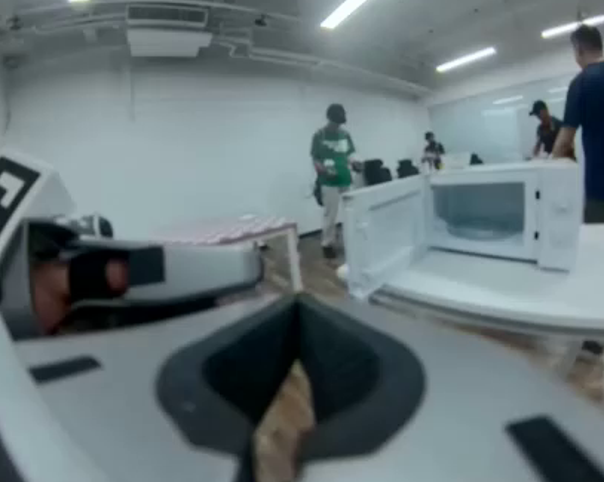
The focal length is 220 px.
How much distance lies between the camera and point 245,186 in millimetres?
3064

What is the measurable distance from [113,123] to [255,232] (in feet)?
8.396

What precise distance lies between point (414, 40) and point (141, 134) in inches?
229.63

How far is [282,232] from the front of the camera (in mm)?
1497

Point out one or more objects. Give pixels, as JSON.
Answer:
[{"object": "microwave", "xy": [506, 214]}]

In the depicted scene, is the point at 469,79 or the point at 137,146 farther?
the point at 469,79

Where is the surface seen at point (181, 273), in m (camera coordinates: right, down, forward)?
(-0.063, 0.020, 0.113)

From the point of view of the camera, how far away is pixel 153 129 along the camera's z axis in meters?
2.297

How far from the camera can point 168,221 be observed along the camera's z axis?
265.4cm

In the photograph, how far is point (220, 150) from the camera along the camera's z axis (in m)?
2.788

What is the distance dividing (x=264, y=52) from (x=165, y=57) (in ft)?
4.712

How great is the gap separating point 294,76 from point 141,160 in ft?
9.034

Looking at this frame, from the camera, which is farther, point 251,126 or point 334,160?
point 251,126

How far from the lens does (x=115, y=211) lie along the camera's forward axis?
7.532ft

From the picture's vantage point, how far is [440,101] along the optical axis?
450.2cm

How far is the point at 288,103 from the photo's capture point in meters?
3.121

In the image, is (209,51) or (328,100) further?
(328,100)

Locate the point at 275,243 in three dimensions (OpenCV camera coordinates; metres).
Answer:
(-0.344, 0.043, 2.911)
